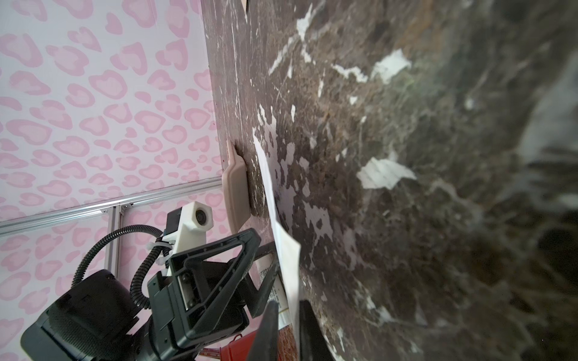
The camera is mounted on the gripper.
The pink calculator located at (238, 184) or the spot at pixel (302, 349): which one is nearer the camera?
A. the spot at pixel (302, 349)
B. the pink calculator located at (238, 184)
A
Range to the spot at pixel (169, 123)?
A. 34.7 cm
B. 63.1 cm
B
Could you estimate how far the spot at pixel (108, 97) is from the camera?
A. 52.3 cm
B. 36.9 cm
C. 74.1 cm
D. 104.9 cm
A
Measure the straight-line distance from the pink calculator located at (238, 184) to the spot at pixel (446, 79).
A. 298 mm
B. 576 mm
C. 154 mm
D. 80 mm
A
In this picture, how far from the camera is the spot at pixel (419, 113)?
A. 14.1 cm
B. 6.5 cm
B
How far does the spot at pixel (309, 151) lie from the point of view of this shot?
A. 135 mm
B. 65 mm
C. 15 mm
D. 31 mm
A
